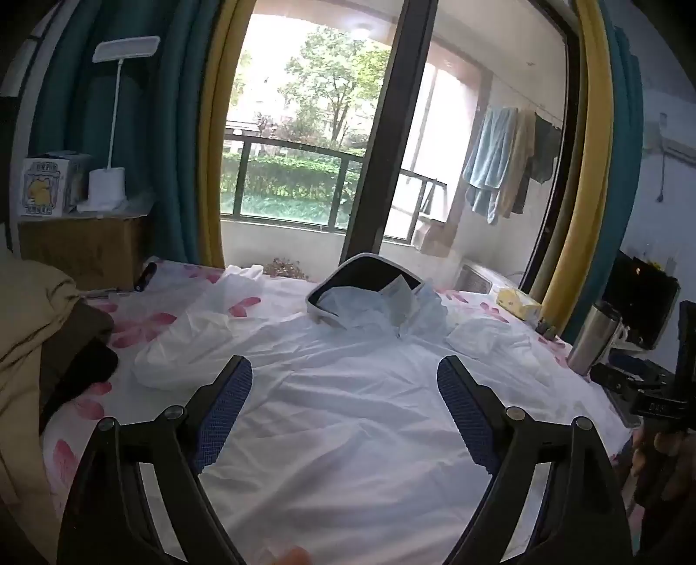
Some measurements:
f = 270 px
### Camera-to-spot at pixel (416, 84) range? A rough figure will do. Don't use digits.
forty-nine centimetres

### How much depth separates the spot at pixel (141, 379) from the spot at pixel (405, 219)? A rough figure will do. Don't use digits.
two hundred two centimetres

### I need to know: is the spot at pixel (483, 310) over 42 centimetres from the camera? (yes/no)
yes

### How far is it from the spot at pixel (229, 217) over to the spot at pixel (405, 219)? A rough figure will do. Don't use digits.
one hundred forty-four centimetres

